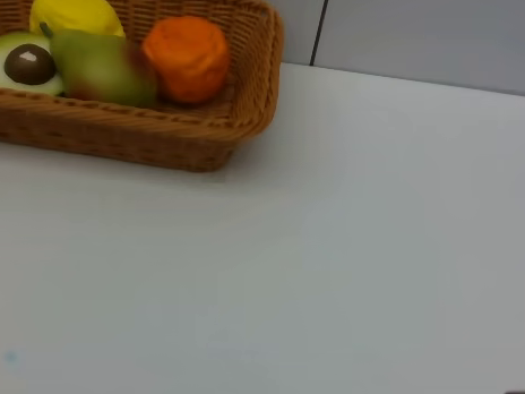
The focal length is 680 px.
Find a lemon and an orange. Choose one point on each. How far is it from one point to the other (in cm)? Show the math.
Lemon: pixel (67, 8), depth ≈ 55.9 cm
Orange: pixel (186, 48), depth ≈ 55.0 cm
Gap across the image ≈ 10.3 cm
Depth gap = 55.9 − 55.0 = 0.9 cm
Straight-line distance = √(gap across the image² + depth gap²) = √(10.3² + 0.9²) = 10.3 cm
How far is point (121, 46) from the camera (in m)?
0.52
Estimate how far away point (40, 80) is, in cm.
54.0
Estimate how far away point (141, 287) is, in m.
0.47
